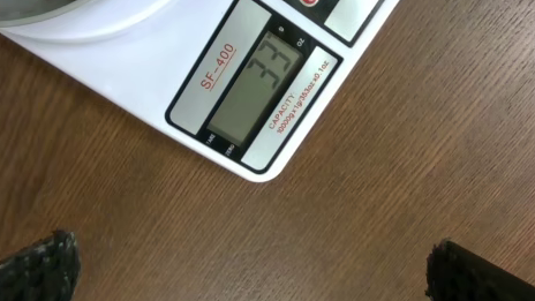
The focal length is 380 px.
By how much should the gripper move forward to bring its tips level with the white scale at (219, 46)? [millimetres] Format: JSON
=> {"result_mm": 93}
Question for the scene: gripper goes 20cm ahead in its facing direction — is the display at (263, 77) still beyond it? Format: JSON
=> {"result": false}
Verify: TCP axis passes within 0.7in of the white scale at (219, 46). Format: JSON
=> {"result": false}
